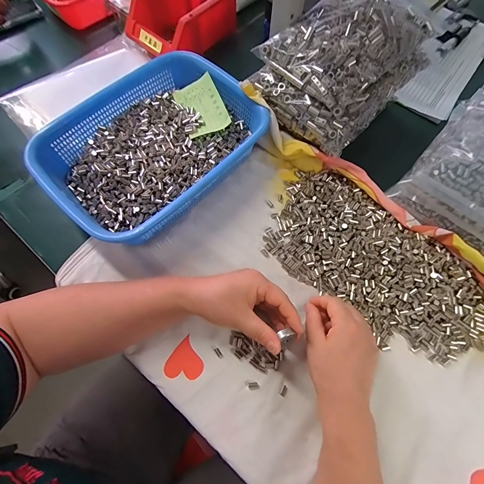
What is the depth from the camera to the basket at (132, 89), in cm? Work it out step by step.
Opposite edges: (64, 213), (227, 73)
Real size across the line of sight ≈ 30.3 cm
Size in pixels = √((227 − 64)² + (213 − 73)²) = 215 px
Focal length ≈ 280 px
Depth = focal length × real size / size in pixels = 280 × 30.3 / 215 = 39.5 cm
